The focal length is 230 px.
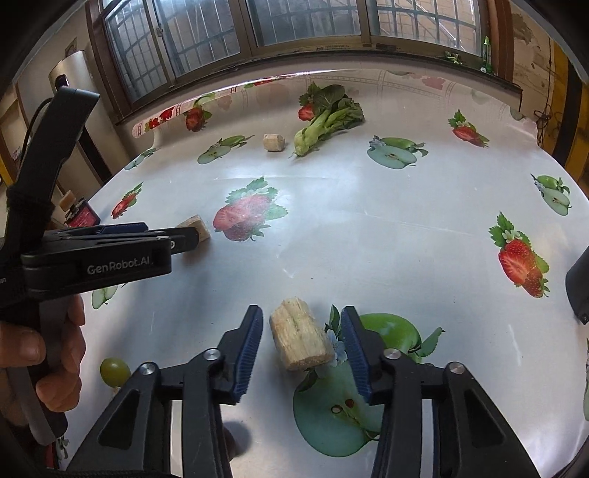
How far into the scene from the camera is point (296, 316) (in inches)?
4.38

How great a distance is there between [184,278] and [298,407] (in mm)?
133

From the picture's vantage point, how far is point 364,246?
164 mm

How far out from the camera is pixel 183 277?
0.17m

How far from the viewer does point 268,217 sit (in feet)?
0.66

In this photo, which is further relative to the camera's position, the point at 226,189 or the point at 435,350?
the point at 226,189

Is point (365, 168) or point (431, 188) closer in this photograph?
point (431, 188)

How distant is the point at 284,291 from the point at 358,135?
0.809 ft

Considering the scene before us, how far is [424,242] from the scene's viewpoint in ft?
0.52

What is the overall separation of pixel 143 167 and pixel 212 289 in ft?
1.34

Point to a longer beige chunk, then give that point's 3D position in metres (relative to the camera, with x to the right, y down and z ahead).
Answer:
(299, 340), at (0.000, 0.041, 0.101)

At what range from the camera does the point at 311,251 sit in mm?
169

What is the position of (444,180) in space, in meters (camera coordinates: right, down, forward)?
(0.156, -0.079, 0.199)

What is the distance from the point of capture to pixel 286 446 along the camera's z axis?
0.296ft

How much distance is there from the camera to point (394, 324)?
12.6 centimetres

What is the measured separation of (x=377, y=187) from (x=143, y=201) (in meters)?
0.32

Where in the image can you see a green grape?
(115,371)

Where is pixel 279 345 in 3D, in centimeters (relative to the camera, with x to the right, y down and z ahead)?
(-1.1, 4.7, 10.9)

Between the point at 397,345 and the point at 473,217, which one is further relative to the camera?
the point at 473,217
